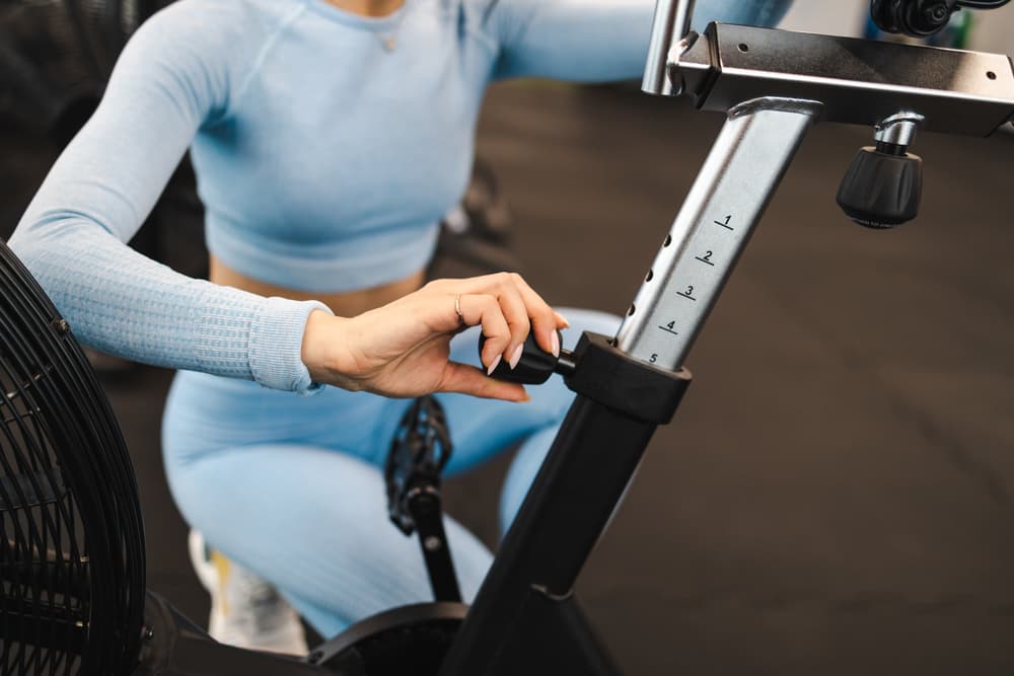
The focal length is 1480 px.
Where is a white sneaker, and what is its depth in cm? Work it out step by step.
Pixel: (244, 605)
Endpoints: (187, 543), (304, 655)
Size in the image = √((304 - 187)² + (655 - 543)²) = 162 px
True size ≈ 19.5 cm
Depth = focal length · true size / size in the image = 1480 · 19.5 / 162 = 178.1 cm
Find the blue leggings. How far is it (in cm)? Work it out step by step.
Pixel: (337, 479)
Endpoints: (178, 504), (548, 447)
Size in the image = √((548 - 178)² + (504 - 447)²) = 374 px
True size ≈ 39.4 cm
Depth = focal length · true size / size in the image = 1480 · 39.4 / 374 = 155.9 cm
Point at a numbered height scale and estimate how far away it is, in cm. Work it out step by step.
Pixel: (714, 228)
Endpoints: (641, 360), (783, 98)
Size in the image = √((783 - 641)² + (360 - 98)²) = 298 px
True size ≈ 22.2 cm
Depth = focal length · true size / size in the image = 1480 · 22.2 / 298 = 110.3 cm
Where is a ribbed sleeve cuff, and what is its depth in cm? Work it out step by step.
Pixel: (282, 345)
Endpoints: (281, 389), (283, 298)
Size in the image = √((283 - 281)² + (389 - 298)²) = 91 px
True size ≈ 7.0 cm
Depth = focal length · true size / size in the image = 1480 · 7.0 / 91 = 113.8 cm
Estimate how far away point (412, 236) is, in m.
1.70
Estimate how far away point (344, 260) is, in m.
1.63
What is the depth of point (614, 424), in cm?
114.8
